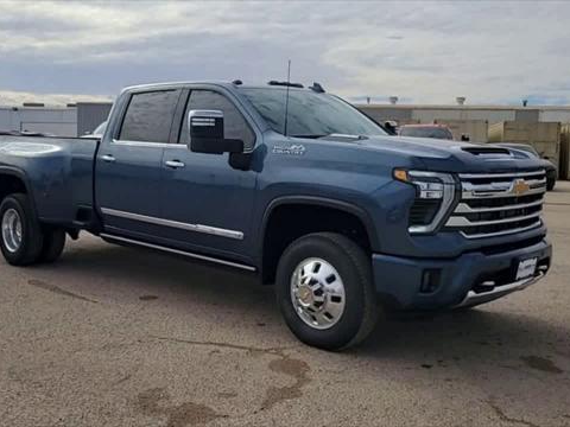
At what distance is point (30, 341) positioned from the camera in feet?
16.6

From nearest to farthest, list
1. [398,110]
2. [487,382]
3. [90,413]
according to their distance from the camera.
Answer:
[90,413]
[487,382]
[398,110]

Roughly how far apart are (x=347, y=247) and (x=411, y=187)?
2.09 feet

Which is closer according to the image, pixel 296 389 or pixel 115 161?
pixel 296 389

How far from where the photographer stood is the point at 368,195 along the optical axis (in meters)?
4.64

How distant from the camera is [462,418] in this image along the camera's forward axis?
13.0 feet

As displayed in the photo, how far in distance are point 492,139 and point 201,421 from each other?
32.1 m

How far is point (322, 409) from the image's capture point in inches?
157

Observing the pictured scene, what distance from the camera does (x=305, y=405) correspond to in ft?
13.3

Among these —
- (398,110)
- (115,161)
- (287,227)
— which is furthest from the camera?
(398,110)

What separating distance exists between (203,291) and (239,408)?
9.57 feet

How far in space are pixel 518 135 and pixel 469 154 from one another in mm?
28176

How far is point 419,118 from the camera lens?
159 ft

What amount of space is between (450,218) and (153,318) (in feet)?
8.42

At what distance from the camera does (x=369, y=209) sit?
4.63 metres

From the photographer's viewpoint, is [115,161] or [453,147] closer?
[453,147]

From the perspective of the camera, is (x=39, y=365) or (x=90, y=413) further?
(x=39, y=365)

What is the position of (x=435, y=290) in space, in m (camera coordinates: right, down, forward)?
(0.94, 0.48, 4.52)

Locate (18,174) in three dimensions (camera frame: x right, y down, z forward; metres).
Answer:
(-2.87, -0.42, 7.63)

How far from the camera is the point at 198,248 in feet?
19.3

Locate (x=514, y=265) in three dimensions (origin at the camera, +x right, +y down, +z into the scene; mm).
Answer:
(1554, 350, 4903)

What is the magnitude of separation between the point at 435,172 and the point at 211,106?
2205 millimetres

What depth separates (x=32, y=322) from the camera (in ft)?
18.3
